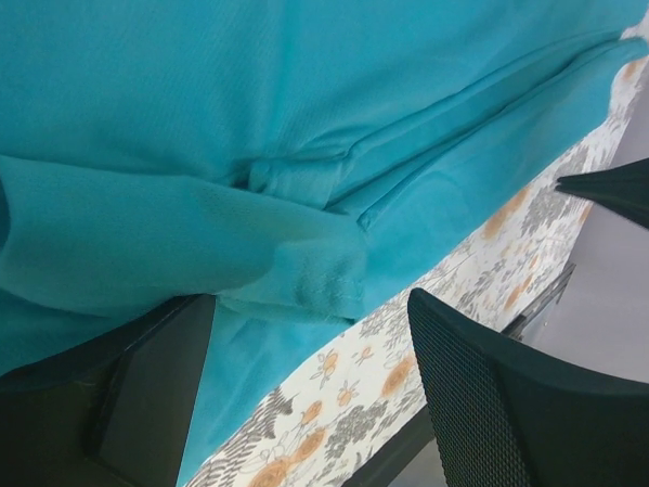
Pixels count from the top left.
Please give distance of the surface at (524, 42) from the surface at (209, 80). [inches]
Answer:
approx 8.6 inches
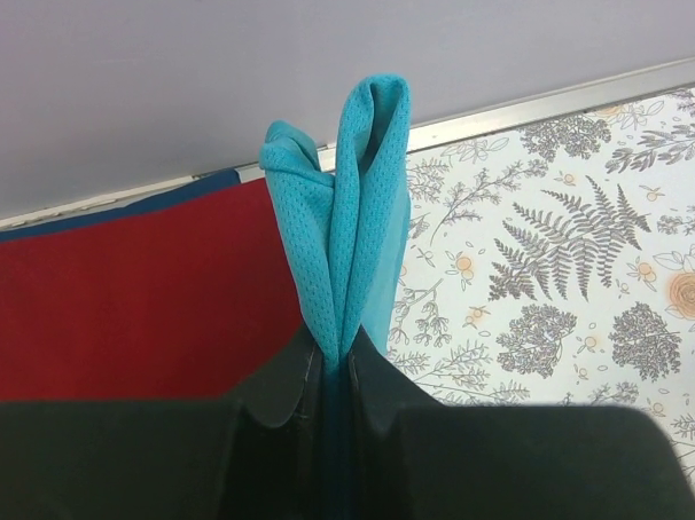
Please give distance of the surface at (169, 140) from the surface at (680, 278). [inches]
Answer:
approx 17.1 inches
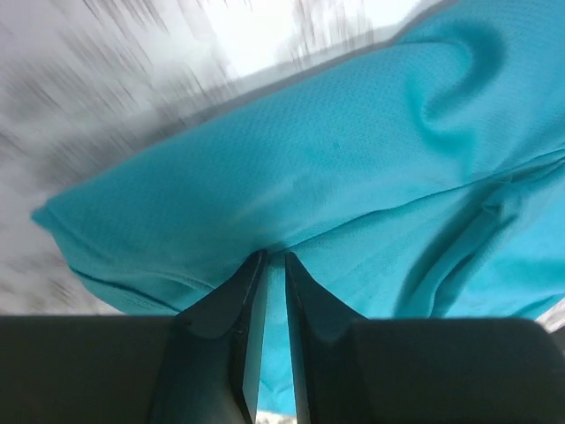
Please give distance of the surface at (223, 79) from the surface at (473, 33). [inches]
Answer:
approx 3.0 inches
